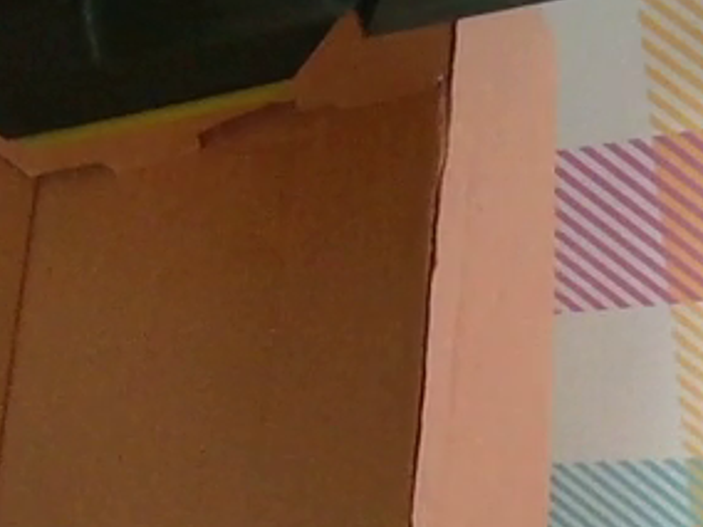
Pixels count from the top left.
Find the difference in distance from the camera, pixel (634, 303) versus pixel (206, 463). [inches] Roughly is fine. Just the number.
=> 14
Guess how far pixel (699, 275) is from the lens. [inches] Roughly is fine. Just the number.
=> 19
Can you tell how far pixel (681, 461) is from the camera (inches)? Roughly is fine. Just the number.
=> 20
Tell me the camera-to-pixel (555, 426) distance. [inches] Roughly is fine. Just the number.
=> 21
